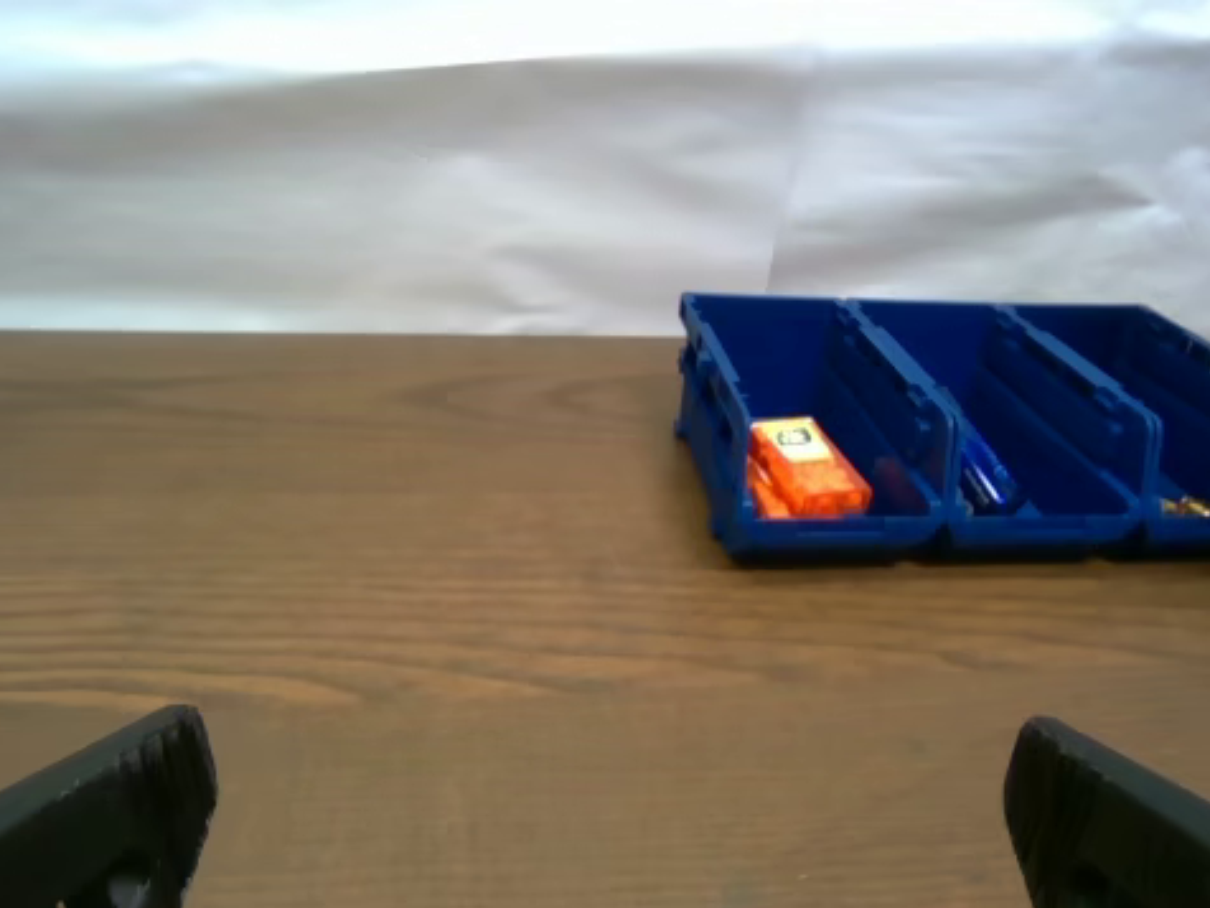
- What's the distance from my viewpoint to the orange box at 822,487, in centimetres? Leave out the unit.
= 38.5
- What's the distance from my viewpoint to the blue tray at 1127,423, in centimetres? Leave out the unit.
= 39.0
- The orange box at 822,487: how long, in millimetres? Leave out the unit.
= 61
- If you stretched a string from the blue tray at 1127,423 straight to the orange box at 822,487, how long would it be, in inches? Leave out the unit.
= 5.9
